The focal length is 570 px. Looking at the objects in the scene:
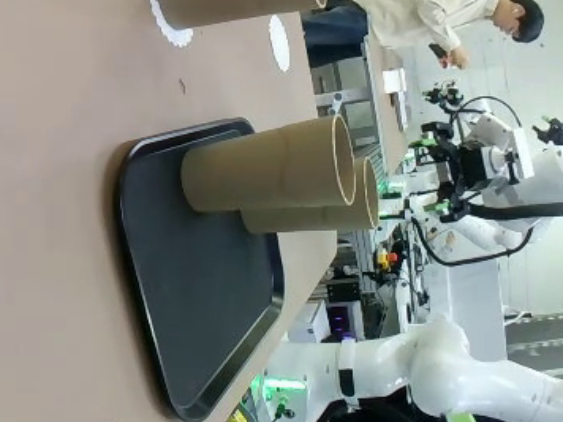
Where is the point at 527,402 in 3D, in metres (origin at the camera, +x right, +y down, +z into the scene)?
(0.433, 0.334, 0.905)

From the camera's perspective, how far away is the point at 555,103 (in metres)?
5.018

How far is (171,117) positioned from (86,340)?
0.816 feet

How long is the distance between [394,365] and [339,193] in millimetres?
601

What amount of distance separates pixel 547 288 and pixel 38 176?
18.609ft

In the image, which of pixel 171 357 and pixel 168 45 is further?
pixel 168 45

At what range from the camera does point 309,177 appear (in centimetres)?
50.6

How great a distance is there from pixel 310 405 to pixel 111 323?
71.0 cm

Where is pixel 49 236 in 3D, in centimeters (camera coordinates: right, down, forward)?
(-15.8, 1.6, 36.8)

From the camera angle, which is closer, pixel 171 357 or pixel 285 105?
pixel 171 357

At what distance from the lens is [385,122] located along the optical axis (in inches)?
95.39

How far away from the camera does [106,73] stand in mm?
453

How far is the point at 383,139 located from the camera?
235.8 centimetres

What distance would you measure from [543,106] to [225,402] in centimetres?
531.2

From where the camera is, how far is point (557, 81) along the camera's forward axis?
4958 millimetres

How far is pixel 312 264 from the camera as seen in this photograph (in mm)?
960

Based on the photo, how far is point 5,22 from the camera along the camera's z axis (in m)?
0.339

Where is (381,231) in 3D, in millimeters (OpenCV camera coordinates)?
(462, 93, 2609)

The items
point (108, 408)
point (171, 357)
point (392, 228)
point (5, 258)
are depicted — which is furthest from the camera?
point (392, 228)

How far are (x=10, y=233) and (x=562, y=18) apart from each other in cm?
558.3

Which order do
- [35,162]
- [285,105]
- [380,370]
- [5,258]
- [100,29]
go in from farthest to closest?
[380,370] > [285,105] > [100,29] > [35,162] > [5,258]

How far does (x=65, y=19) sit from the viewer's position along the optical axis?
405mm
